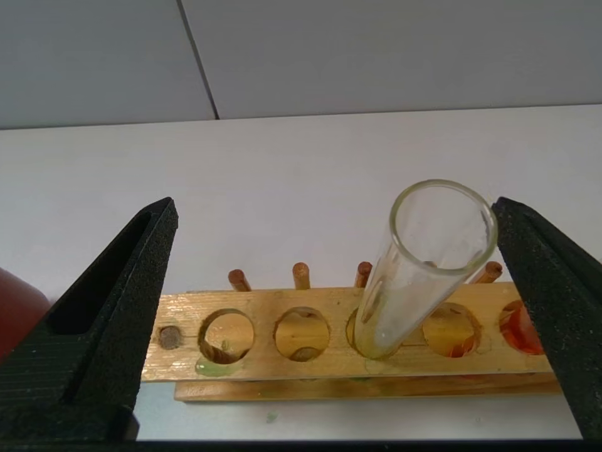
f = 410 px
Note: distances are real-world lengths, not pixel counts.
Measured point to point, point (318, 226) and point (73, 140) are 225 mm apart.
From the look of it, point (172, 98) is 322 mm from the camera.
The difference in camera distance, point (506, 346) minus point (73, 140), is -186 mm.
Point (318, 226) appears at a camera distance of 287 mm.
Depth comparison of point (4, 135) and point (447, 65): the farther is point (4, 135).
